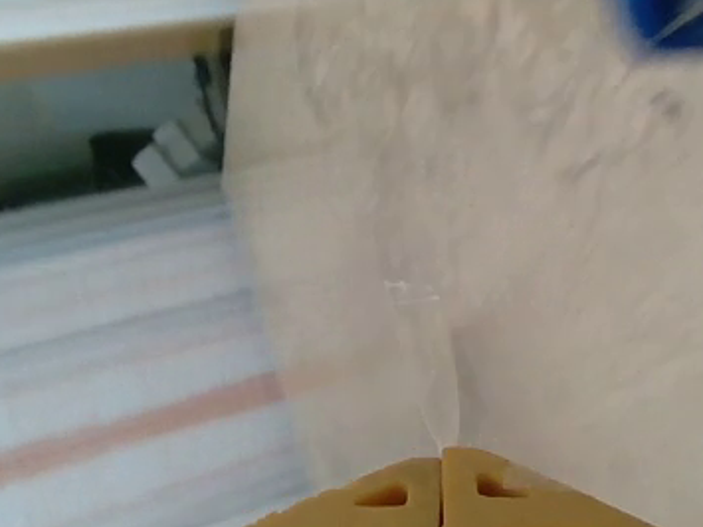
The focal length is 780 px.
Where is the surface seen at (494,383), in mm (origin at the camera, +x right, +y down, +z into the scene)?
(59, 49, 319)

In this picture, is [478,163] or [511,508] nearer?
[511,508]

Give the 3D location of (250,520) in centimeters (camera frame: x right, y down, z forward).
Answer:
(-10.7, 27.7, 88.6)

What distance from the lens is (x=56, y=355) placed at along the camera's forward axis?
0.907 meters

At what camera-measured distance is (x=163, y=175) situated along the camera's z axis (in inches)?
125.06

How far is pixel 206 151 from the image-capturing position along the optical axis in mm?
3094

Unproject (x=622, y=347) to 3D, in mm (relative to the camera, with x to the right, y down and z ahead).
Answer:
(79, 25, 223)

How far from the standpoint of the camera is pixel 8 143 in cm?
363.9

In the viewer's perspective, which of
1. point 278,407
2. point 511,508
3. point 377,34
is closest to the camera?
point 511,508

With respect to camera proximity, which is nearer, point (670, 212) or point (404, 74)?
point (670, 212)

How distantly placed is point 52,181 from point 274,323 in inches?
126.42

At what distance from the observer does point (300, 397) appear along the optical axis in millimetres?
780

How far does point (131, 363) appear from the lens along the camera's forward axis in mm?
919

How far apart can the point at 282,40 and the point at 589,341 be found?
13.89 inches

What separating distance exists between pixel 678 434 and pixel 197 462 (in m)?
0.754

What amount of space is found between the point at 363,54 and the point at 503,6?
0.143m

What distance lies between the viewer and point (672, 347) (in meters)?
0.201

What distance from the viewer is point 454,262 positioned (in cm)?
33.0

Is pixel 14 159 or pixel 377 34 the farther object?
pixel 14 159

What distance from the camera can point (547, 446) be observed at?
28.7 cm

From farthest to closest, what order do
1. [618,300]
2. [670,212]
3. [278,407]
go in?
[278,407], [618,300], [670,212]

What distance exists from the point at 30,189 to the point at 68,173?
17.7 centimetres

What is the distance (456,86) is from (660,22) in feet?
0.690
